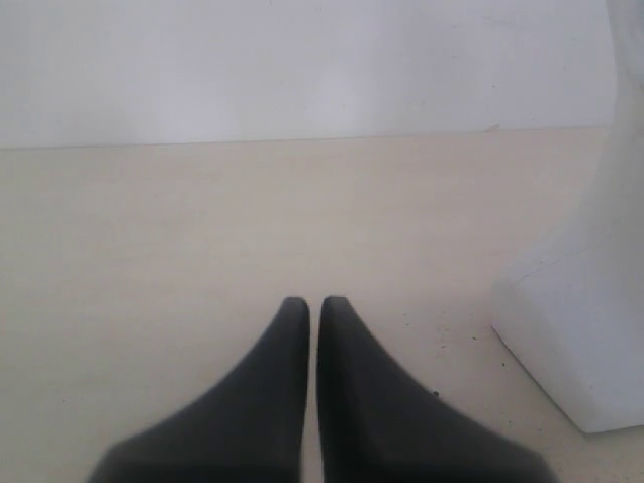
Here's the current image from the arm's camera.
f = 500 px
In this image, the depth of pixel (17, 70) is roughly 55 cm.
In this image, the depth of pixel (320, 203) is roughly 47 cm.
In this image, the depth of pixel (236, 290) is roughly 35 cm.
